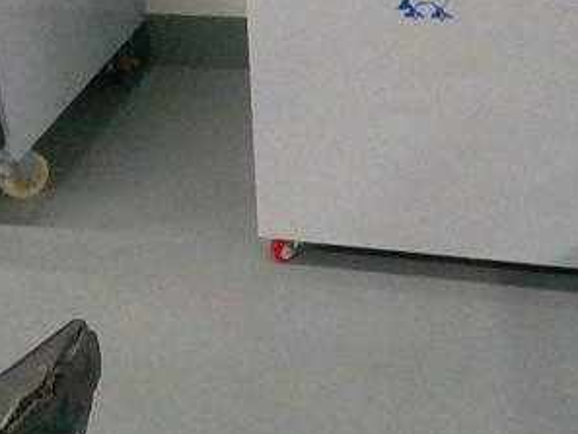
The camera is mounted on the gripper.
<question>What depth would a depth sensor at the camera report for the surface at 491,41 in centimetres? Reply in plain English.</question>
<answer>The distance from the camera to the surface at 491,41 comes out to 72.0 cm.</answer>
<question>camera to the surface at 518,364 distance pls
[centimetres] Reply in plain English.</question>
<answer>The scene depth at the surface at 518,364 is 80.3 cm.</answer>
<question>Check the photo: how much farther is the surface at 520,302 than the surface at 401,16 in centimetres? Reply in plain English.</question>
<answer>Relative to the camera, the surface at 520,302 is deeper than the surface at 401,16 by 15.3 cm.</answer>
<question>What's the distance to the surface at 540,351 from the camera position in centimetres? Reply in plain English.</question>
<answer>The surface at 540,351 has a depth from the camera of 82.0 cm.</answer>
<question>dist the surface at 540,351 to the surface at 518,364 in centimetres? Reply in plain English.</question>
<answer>In the real scene, the surface at 540,351 and the surface at 518,364 are separated by 3.5 cm, point to point.</answer>
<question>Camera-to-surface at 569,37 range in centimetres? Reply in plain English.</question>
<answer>The z-distance from the camera to the surface at 569,37 is 70.3 cm.</answer>
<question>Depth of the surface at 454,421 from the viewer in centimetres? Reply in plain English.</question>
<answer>The surface at 454,421 appears at a camera distance of 74.9 cm.</answer>
